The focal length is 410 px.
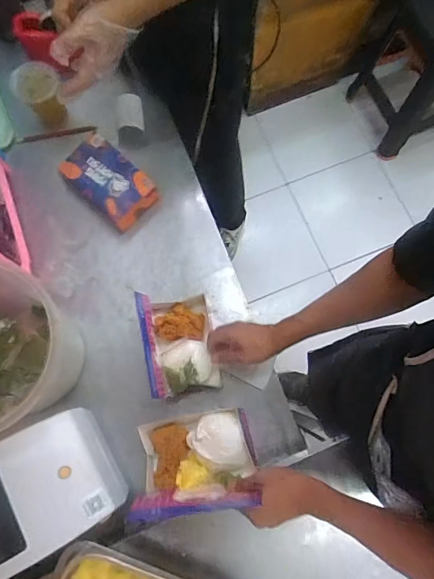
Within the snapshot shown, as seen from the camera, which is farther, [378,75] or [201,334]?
[378,75]

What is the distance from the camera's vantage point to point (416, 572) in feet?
1.511

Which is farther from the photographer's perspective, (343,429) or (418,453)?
(343,429)

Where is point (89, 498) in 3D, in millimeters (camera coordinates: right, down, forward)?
(-191, 312, 614)

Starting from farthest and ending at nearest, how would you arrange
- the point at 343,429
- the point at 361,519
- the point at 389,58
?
the point at 389,58, the point at 343,429, the point at 361,519

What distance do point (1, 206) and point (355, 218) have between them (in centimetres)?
138.0

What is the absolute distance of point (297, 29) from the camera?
1.470 metres

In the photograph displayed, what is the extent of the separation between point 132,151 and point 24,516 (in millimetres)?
710

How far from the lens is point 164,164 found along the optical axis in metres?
0.919

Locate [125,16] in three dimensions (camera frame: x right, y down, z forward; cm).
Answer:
(-13.7, -40.9, 62.2)

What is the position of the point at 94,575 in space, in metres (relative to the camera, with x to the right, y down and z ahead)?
(-0.176, 0.411, 0.588)

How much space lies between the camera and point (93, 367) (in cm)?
81.3

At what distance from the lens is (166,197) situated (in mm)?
909

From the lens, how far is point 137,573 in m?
0.595

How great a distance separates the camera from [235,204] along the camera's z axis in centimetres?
157.9

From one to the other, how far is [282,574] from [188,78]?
50.45 inches

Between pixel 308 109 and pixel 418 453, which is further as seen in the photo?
pixel 308 109

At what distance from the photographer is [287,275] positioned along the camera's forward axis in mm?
1651

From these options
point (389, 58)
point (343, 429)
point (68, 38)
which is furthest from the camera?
point (389, 58)

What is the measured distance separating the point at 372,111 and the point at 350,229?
0.584 metres

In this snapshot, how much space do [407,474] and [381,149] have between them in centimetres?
163.1

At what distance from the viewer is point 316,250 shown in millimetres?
1693

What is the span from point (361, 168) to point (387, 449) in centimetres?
152.2
